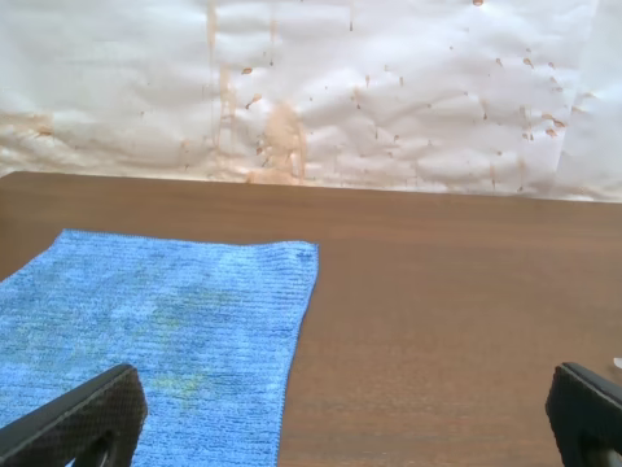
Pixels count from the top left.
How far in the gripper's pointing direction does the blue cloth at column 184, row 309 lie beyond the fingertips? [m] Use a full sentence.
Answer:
In the pointing direction, the distance still to close between the jaws and the blue cloth at column 184, row 309 is 0.221 meters.
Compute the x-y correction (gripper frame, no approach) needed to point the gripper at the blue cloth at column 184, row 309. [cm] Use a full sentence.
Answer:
To line the gripper up with the blue cloth at column 184, row 309 in its own frame, it should move 14.8 centimeters to the left and 14.9 centimeters down.
